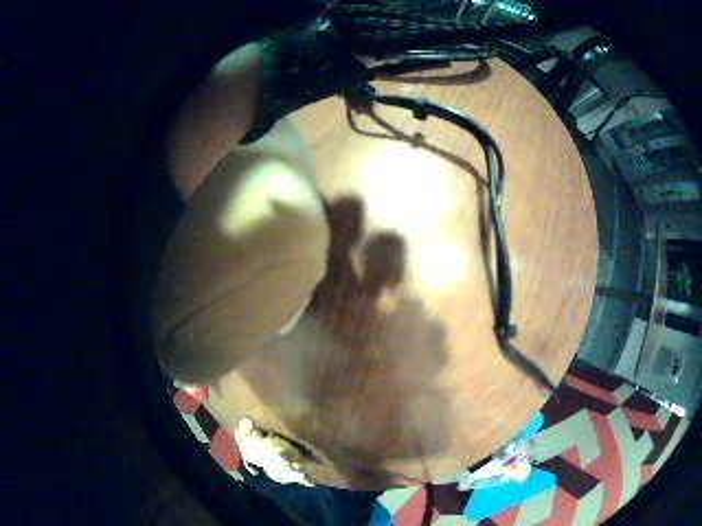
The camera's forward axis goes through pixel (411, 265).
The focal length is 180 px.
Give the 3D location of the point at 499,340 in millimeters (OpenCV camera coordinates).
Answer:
(59, 51, 105)

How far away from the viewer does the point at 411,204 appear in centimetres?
10.1

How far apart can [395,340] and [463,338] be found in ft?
0.139

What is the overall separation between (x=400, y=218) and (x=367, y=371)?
0.316ft

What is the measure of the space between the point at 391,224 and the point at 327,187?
0.158 feet

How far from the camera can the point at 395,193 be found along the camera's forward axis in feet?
0.330

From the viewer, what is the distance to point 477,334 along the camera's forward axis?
10.5cm

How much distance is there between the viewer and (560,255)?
0.108 m

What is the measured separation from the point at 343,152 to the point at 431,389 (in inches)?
6.66

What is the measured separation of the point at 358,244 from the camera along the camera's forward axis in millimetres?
99

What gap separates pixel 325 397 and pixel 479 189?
0.178m

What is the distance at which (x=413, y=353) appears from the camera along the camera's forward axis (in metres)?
0.102

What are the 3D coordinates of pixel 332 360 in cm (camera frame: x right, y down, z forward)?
(-5.0, 6.1, 9.7)

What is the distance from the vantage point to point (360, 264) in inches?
3.91

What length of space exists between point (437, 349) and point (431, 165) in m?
0.115

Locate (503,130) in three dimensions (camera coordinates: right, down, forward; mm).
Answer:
(74, -109, 106)

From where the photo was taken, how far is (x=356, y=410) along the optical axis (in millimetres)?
97

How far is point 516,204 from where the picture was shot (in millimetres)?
106
